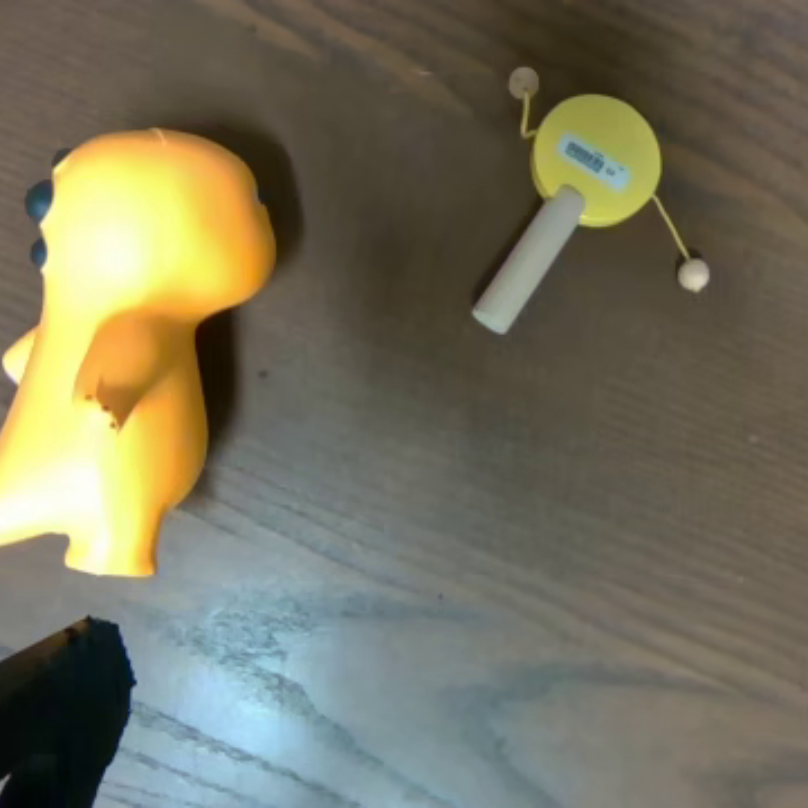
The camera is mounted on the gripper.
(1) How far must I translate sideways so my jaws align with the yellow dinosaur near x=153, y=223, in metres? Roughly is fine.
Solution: Left by 0.09 m
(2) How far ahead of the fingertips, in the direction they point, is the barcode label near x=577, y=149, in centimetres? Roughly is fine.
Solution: Approx. 22 cm
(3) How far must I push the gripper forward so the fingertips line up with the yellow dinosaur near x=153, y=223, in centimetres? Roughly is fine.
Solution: Approx. 14 cm
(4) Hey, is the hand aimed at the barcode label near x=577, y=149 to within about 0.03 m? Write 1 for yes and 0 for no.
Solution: 0
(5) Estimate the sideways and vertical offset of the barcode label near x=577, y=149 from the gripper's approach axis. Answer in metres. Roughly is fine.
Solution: Right by 0.04 m, then up by 0.04 m
